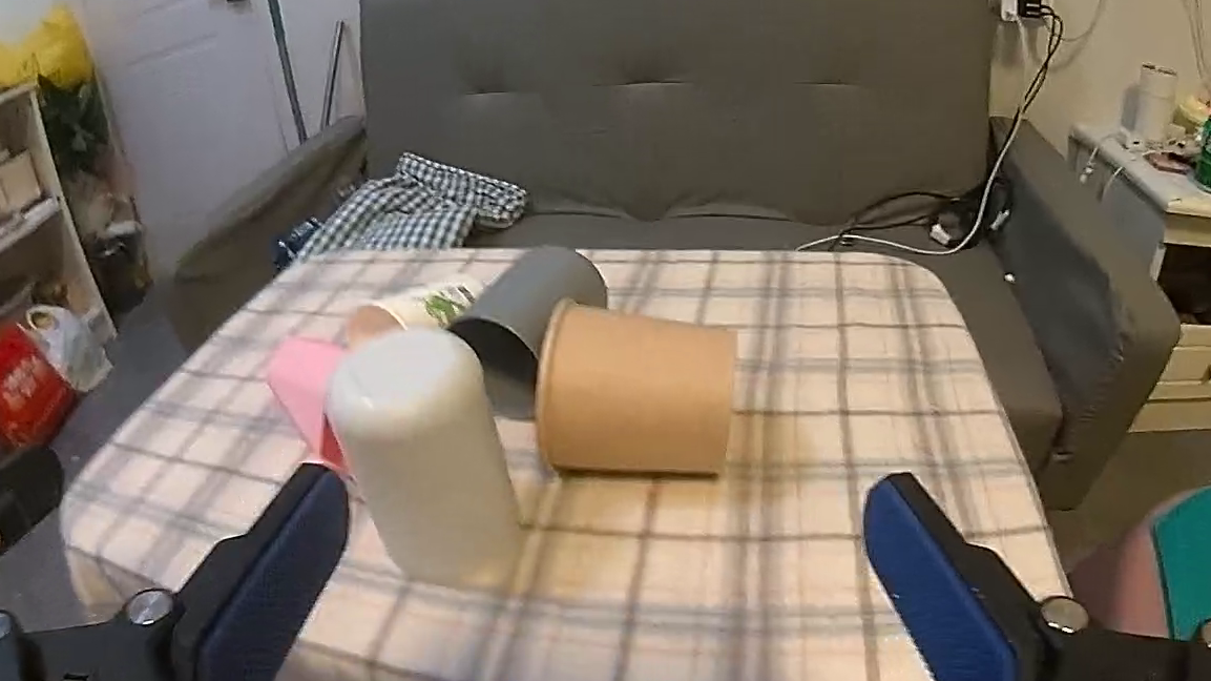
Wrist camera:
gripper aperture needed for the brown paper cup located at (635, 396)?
8.7 cm
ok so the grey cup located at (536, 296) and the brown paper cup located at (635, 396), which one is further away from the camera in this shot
the grey cup
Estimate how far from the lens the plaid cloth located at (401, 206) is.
106.3 cm
